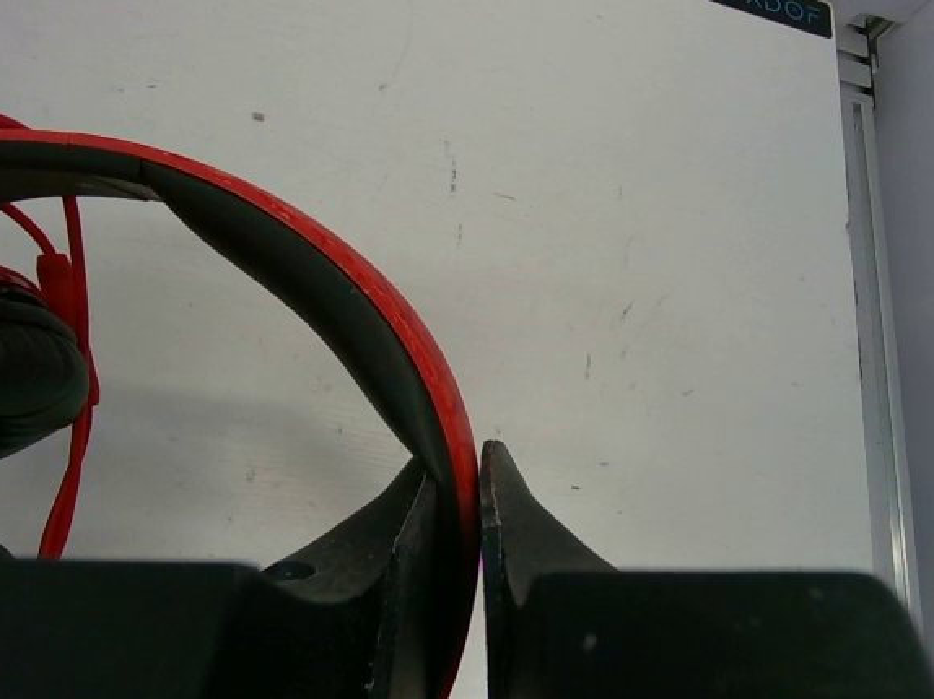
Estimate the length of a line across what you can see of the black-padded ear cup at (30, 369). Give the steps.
True size ≈ 3.4 cm
Edges: (30, 298), (30, 444)
Size in pixels = 444 - 298 = 146 px
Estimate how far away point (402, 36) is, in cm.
38.4
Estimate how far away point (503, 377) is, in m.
0.35
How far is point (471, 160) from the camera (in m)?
0.38
